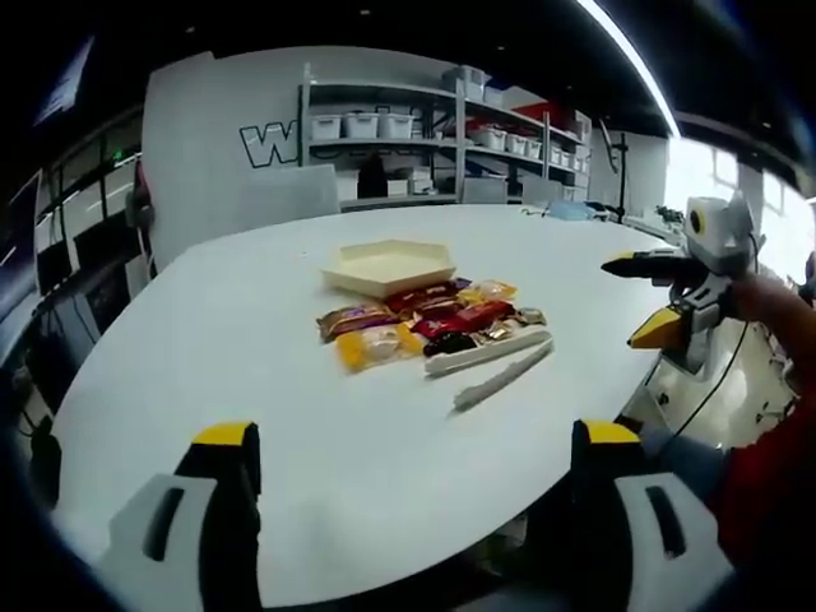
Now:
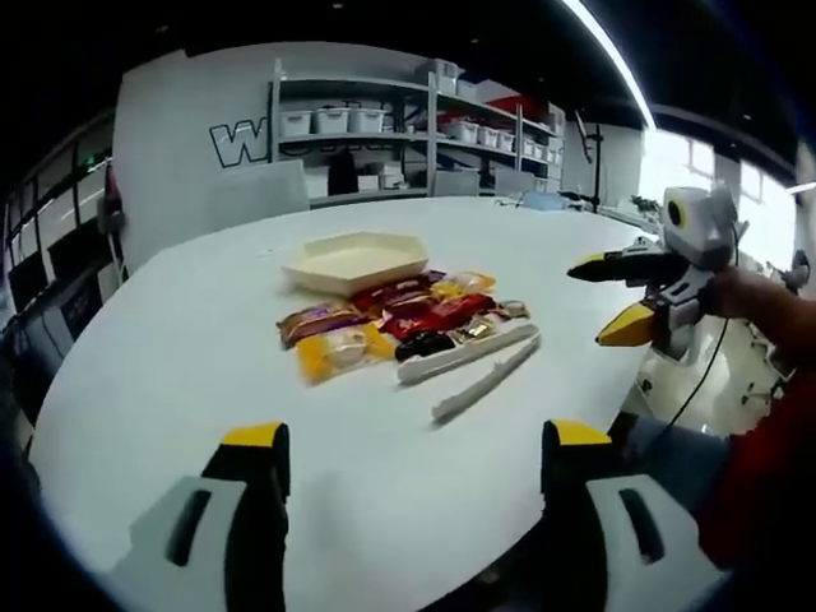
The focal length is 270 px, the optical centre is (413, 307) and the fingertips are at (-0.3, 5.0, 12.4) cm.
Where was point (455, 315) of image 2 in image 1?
[478, 319]
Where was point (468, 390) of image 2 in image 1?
[485, 385]
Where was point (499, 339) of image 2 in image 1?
[516, 342]
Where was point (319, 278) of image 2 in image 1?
[355, 281]
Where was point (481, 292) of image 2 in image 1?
[502, 299]
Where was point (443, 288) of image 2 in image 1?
[468, 295]
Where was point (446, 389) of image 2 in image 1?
[467, 383]
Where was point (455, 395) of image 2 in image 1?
[473, 387]
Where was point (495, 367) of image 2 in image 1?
[510, 366]
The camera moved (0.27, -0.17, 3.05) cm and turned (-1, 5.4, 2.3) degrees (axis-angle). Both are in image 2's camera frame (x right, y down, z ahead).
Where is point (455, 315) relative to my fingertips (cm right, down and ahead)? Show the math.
In image 1: (478, 319)
Lens distortion: small
With the camera's turn undone = (478, 319) rotated by (1, -5.4, -2.3) degrees = (452, 312)
Disparity in x = 452 - 455 = -3 px, too small to triangulate
Depth ≈ 26.2 cm
Right of the camera = (x - centre x) · depth / focal length = (455 - 413) · 26.2 / 270 = 4.1 cm
Down from the camera = (y - centre y) · depth / focal length = (315 - 307) · 26.2 / 270 = 0.8 cm
Offset = (right, down, depth) - fingertips = (4.1, 0.8, 26.2) - (-0.3, 5.0, 12.4) = (4.4, -4.2, 13.8) cm
Would the fingertips close on that exact spot? no
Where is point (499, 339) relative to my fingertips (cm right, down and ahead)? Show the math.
In image 1: (516, 342)
Lens distortion: too large to triangulate
Depth ≈ 23.4 cm
Right of the camera ≈ 7.8 cm
Down from the camera ≈ 3.0 cm
Offset = (right, down, depth) - fingertips = (7.8, 3.0, 23.4) - (-0.3, 5.0, 12.4) = (8.1, -2.0, 11.0) cm
Would the fingertips close on that exact spot? no
